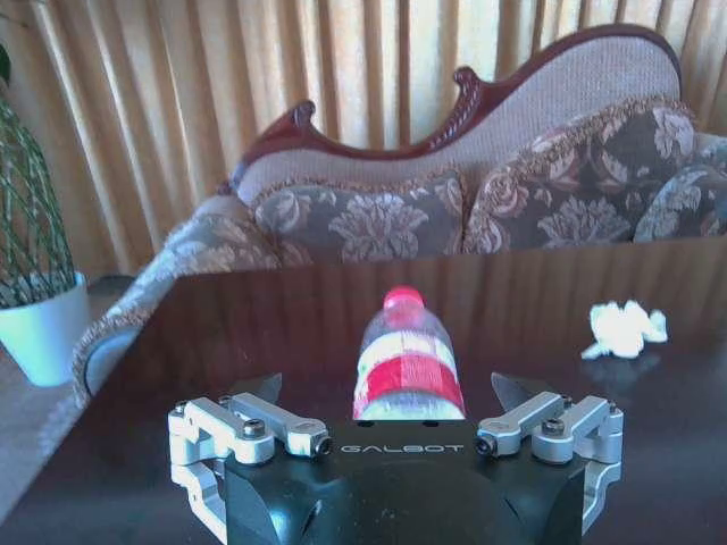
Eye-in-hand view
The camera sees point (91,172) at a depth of 206.0 cm.
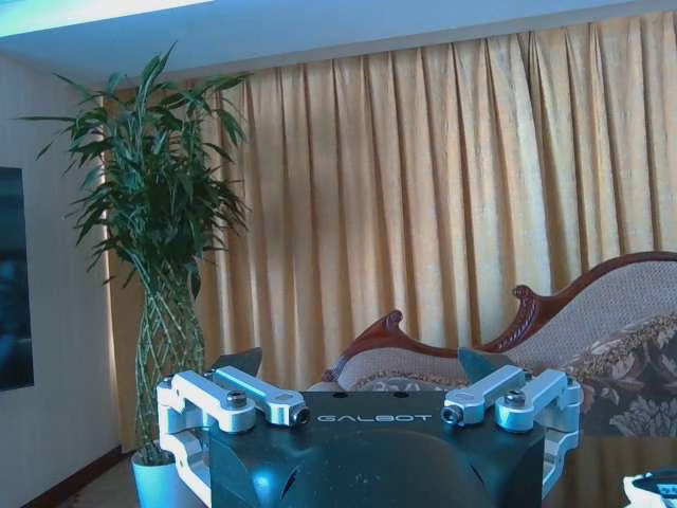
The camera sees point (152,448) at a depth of 176.8 cm.
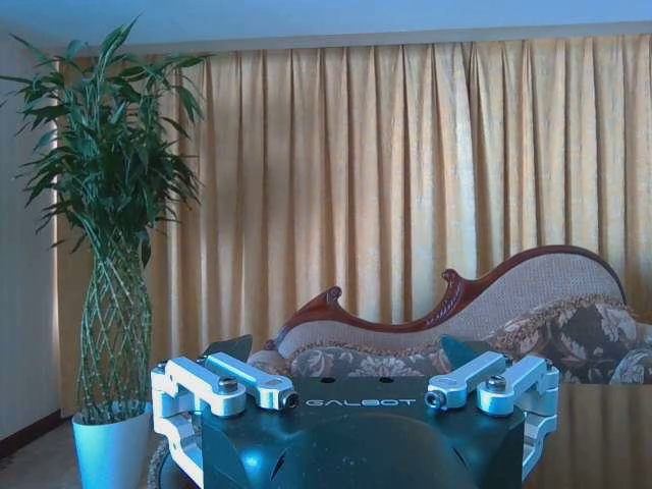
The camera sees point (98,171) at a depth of 172.5 cm.
